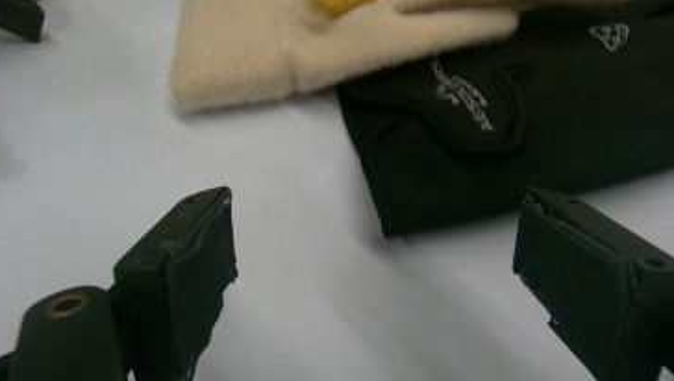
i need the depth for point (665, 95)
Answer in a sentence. The distance from the camera to point (665, 95) is 152 mm.
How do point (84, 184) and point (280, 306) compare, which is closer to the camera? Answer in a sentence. In the depth comparison of point (84, 184) and point (280, 306), the closer one is point (280, 306).
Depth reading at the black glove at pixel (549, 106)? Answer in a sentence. Measured from the camera, the black glove at pixel (549, 106) is 151 mm away.
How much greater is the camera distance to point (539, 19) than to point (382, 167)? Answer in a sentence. Point (539, 19) is more remote from the camera than point (382, 167) by 30 mm.
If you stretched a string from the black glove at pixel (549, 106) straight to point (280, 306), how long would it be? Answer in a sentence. The 3D distance between the black glove at pixel (549, 106) and point (280, 306) comes to 123 mm.
